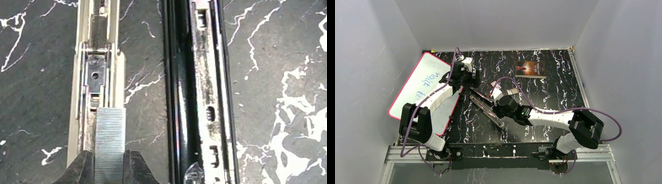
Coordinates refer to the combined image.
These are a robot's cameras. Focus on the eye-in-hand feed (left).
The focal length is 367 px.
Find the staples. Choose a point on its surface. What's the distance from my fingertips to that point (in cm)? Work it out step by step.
Where the fingertips would meet: pixel (108, 159), depth ≈ 14.9 cm
Staples: pixel (111, 137), depth ≈ 15.4 cm
Forward = object depth − fingertip depth = 15.4 − 14.9 = 0.5 cm
Right of the fingertips ≈ 0.1 cm
Down from the fingertips ≈ -0.8 cm
Straight-line distance = √(forward² + right² + down²) = √(0.5² + 0.1² + (-0.8)²) = 0.9 cm
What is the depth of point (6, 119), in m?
0.23
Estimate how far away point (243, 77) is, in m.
0.23
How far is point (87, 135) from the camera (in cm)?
20.6
